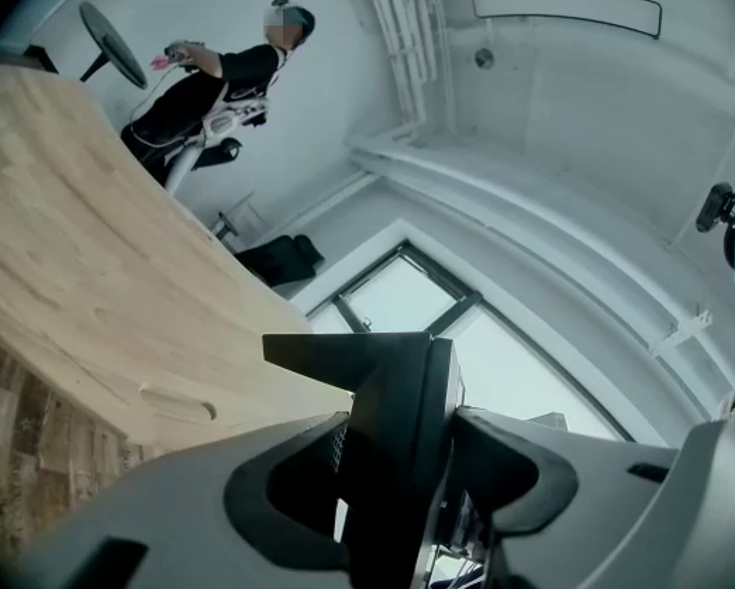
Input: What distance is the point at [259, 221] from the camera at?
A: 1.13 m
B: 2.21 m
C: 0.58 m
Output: B
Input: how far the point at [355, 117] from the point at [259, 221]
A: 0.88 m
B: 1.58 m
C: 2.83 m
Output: B
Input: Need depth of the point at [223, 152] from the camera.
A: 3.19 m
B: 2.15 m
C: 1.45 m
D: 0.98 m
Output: C
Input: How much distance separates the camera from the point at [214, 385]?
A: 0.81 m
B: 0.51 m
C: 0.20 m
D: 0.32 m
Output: D
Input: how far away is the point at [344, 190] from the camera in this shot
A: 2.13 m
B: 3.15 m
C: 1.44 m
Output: A
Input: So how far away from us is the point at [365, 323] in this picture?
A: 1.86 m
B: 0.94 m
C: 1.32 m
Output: A
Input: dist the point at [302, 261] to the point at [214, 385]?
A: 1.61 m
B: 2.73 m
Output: A
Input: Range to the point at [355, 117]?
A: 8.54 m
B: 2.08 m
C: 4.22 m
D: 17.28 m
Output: B
